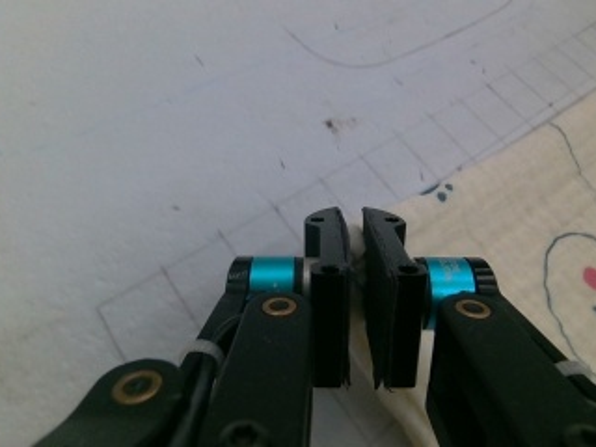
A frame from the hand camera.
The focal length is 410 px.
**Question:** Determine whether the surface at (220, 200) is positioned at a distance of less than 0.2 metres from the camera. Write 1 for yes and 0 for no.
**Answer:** 1

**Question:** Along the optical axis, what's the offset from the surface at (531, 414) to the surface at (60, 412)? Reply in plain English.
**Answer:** 0.052 metres behind.

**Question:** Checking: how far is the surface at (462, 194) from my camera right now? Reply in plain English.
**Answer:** It's about 0.137 metres away.

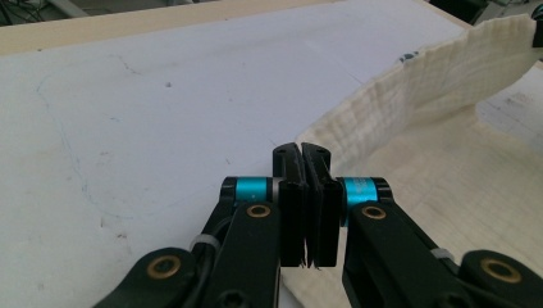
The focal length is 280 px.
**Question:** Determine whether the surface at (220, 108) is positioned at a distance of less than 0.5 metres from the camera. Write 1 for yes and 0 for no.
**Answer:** 1

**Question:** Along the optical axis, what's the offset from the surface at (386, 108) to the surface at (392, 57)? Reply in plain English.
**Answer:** 0.175 metres behind.

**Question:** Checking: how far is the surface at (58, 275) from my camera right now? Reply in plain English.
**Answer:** It's about 0.145 metres away.

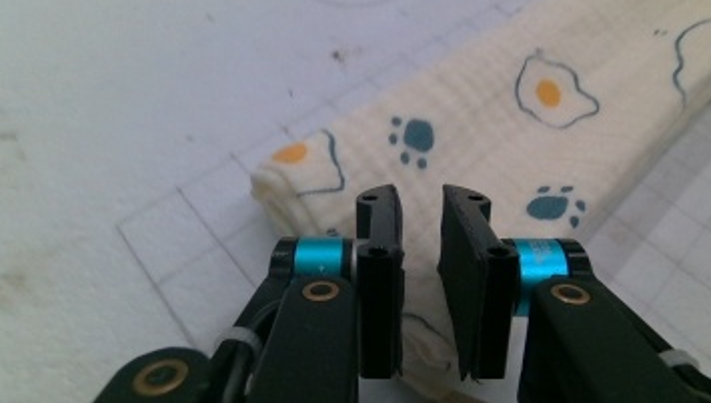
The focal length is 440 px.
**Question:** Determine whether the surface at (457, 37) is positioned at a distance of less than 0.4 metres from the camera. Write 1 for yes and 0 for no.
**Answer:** 1

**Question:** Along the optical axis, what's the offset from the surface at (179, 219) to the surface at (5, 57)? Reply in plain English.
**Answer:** 0.035 metres behind.

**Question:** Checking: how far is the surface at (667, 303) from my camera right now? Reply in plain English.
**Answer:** It's about 0.122 metres away.

